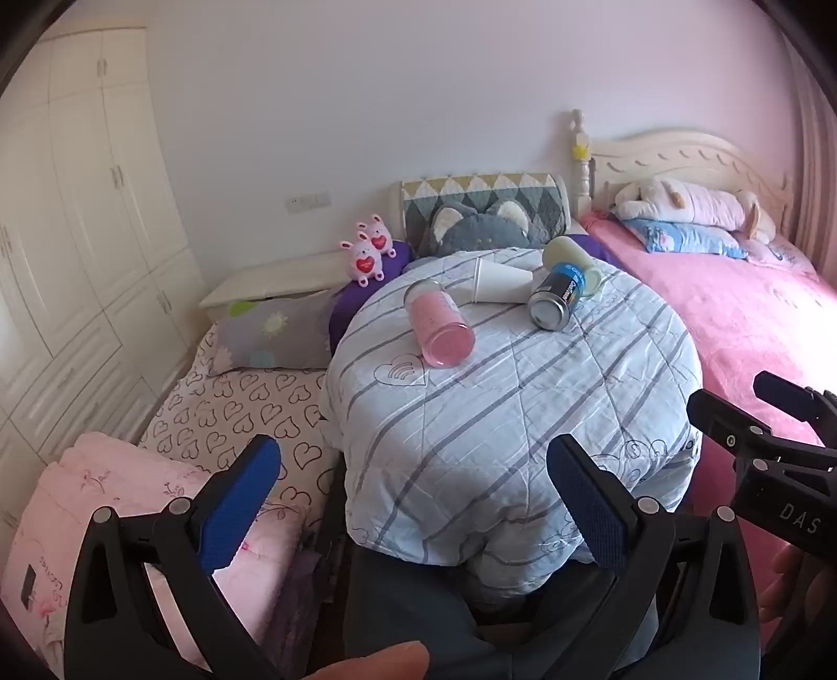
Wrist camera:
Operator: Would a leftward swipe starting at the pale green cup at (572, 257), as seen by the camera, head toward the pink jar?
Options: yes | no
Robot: yes
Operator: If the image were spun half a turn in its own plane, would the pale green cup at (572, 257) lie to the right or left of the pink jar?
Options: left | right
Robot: left
